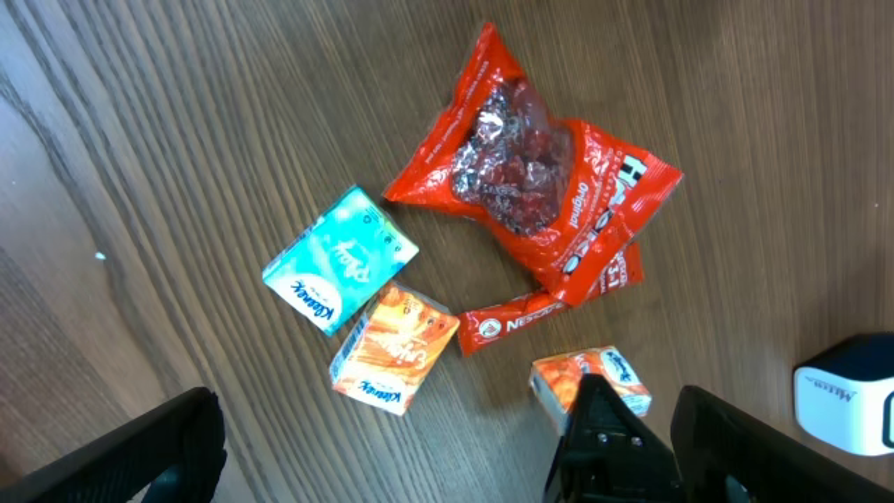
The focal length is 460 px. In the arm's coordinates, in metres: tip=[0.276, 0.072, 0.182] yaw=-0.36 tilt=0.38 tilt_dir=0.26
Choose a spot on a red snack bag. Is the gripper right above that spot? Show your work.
Red snack bag: at (563, 189)
Spot straight below the gripper: (352, 243)
Error right in the image ≈ 0.124 m
Error up in the image ≈ 0.028 m
Image right, in the arm's axes = (cos(yaw), sin(yaw)) = (cos(-0.36), sin(-0.36)) = (0.936, -0.352)
Image up, in the arm's axes = (-sin(yaw), cos(yaw)) = (0.352, 0.936)
Move = error right · image right + error up · image up = 0.124 · (0.936, -0.352) + 0.028 · (0.352, 0.936) = (0.126, -0.017) m
Target = tip + move = (0.276, 0.072) + (0.126, -0.017) = (0.402, 0.055) m
Length of the move = √(0.126² + (-0.017)²) = 0.127 m
Lined up (within 0.02 m)? 0.127 ≥ 0.02, so no
